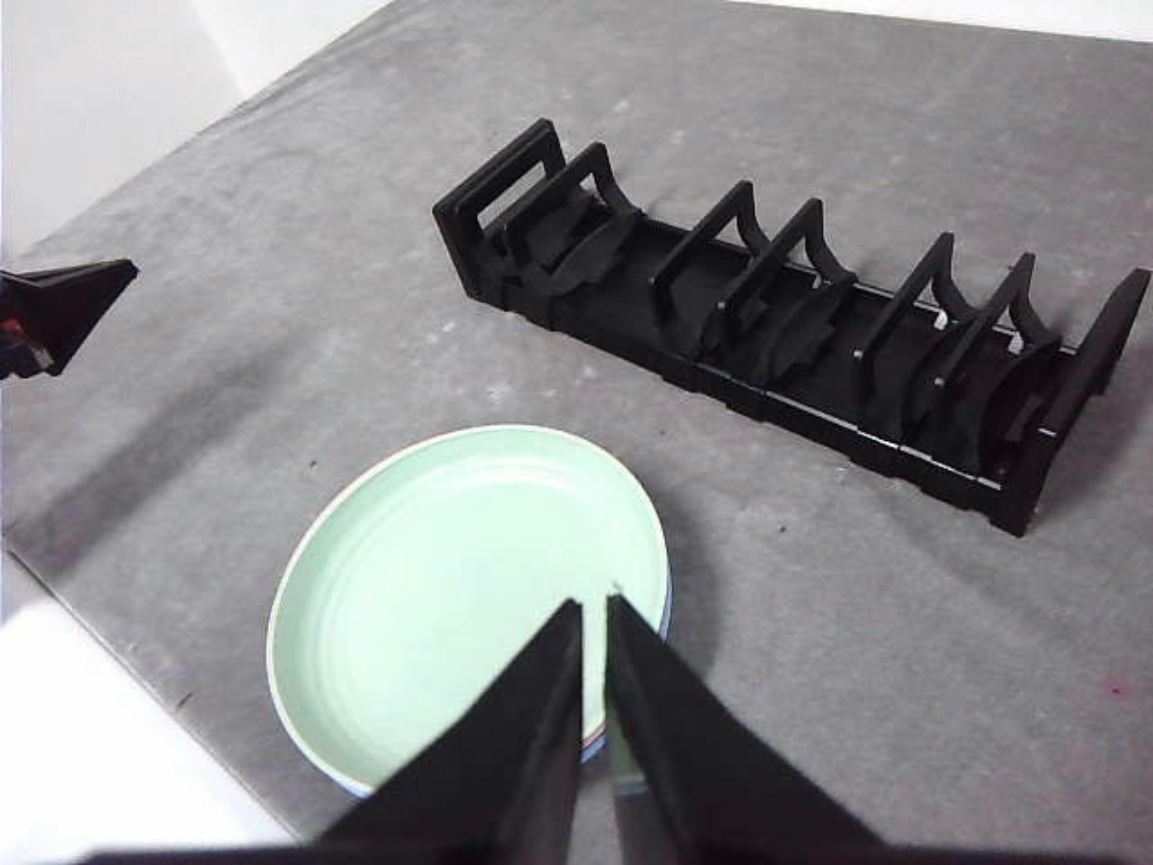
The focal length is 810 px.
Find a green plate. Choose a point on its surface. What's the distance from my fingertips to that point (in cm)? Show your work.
Where the fingertips would meet: at (597, 625), depth ≈ 12.3 cm
Green plate: at (445, 554), depth ≈ 44.4 cm
Ahead = object depth - fingertip depth = 44.4 - 12.3 = 32.1 cm
Right of the fingertips ≈ -8.0 cm
Down from the fingertips ≈ 3.8 cm
Straight-line distance = sqrt(ahead^2 + right^2 + down^2) = sqrt(32.1^2 + (-8.0)^2 + 3.8^2) = 33.3 cm
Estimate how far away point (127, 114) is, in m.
1.458
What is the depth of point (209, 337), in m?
0.640
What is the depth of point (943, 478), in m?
0.410
